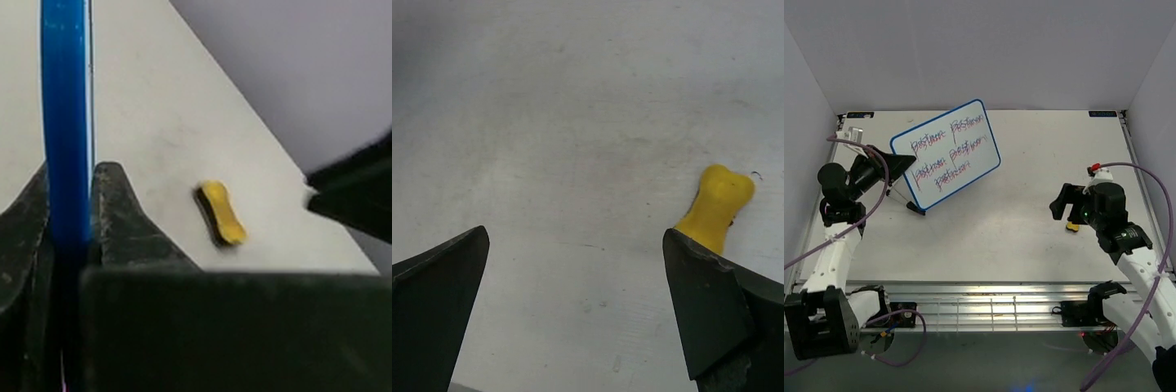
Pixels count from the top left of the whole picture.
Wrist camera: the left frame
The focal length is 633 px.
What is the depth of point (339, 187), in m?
0.490
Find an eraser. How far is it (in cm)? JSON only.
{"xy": [219, 212], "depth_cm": 66.3}
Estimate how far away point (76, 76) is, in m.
0.082
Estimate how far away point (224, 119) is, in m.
0.824
